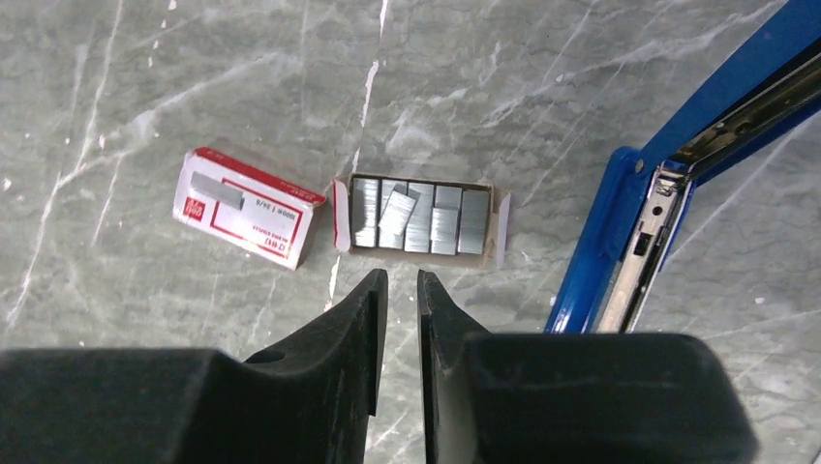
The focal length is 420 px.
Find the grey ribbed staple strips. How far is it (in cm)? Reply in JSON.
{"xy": [417, 216], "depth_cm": 20.6}
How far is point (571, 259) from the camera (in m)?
0.210
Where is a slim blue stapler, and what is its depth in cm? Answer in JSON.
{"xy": [669, 175], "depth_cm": 16.9}
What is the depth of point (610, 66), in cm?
18.6
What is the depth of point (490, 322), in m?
0.226
